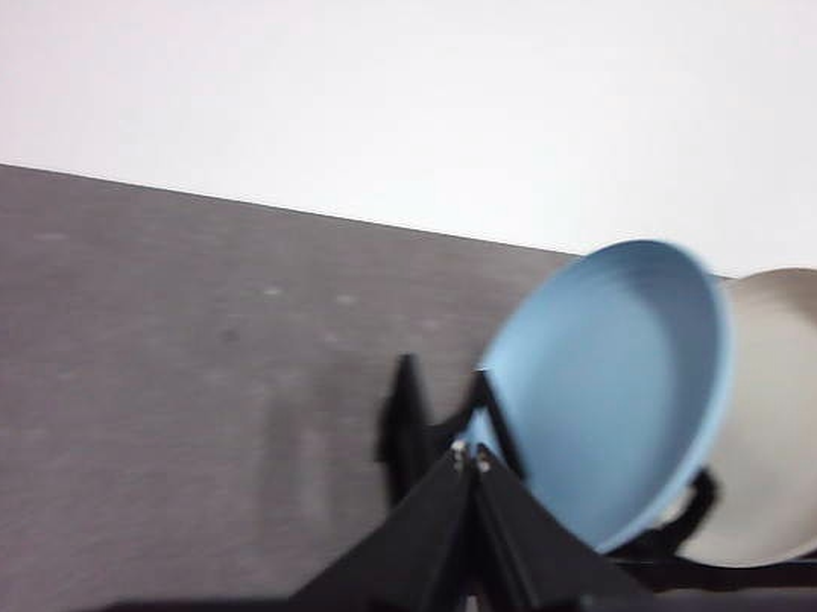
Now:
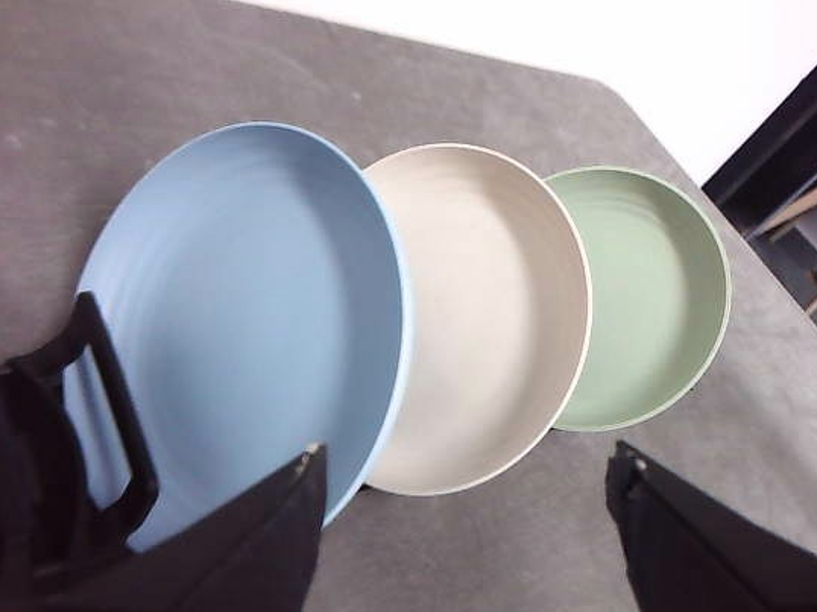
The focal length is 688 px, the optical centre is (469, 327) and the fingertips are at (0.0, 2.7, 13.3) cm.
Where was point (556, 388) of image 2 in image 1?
out of view
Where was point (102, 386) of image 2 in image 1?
[494, 430]
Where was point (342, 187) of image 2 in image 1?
[681, 282]
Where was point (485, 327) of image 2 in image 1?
[809, 419]
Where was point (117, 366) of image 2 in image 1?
[505, 414]
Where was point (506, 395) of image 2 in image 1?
out of view
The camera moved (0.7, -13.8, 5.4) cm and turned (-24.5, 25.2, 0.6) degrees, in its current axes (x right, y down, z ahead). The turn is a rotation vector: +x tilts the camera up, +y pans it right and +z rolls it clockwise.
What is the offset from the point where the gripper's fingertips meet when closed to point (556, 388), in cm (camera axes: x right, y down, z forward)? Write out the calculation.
In image 1: out of view, so can't triangulate
Depth by eye: about 35.4 cm
Right of the camera = (x - centre x) * depth / focal length = (556 - 469) * 35.4 / 688 = 4.5 cm
Down from the camera = (y - centre y) * depth / focal length = (388 - 327) * 35.4 / 688 = 3.1 cm
Offset = (right, down, depth) - fingertips = (4.5, 3.1, 35.4) - (0.0, 2.7, 13.3) = (4.5, 0.4, 22.1) cm
If I closed now, would that point be between the fingertips? no
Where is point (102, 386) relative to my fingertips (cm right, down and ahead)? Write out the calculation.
In image 1: (494, 430)
Lens distortion: small
With the camera's turn undone = (494, 430) rotated by (24.5, -25.2, -0.6) degrees = (165, 122)
Parallax in y = 122 - 386 = -264 px
Pixels from centre = 122 - 327 = -205 px
Depth = (focal length * move down - pixels from centre * move ahead) / parallax = (688 * (-13.8) - (-205) * 5.4) / (-264) = (-9494.4 - (-1107)) / (-264) = -8387.4 / (-264) = 31.8 cm
Right of the camera = (x - centre x) * depth / focal length = (102 - 469) * 31.8 / 688 = -17.0 cm
Down from the camera = (y - centre y) * depth / focal length = (386 - 327) * 31.8 / 688 = 2.7 cm
Offset = (right, down, depth) - fingertips = (-17.0, 2.7, 31.8) - (0.0, 2.7, 13.3) = (-17.0, 0.0, 18.5) cm
If I closed now, would that point be between the fingertips? no
